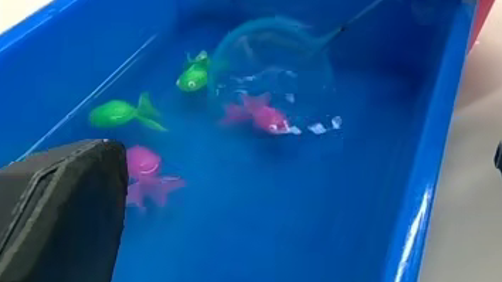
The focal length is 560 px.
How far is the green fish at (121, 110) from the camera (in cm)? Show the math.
Physical span ≈ 3.3 cm
Edges: (94, 109), (158, 112)
Apparent span = √((158 − 94)² + (112 − 109)²) = 64 px
Depth = focal length × physical span / apparent span = 560 × 3.3 / 64 = 28.9 cm
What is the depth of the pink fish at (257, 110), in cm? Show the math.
Physical span ≈ 3.4 cm
Edges: (226, 104), (286, 116)
Apparent span = √((286 − 226)² + (116 − 104)²) = 61 px
Depth = focal length × physical span / apparent span = 560 × 3.4 / 61 = 31.2 cm
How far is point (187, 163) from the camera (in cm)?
27.4
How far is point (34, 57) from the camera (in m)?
0.239
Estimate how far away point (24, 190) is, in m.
0.069
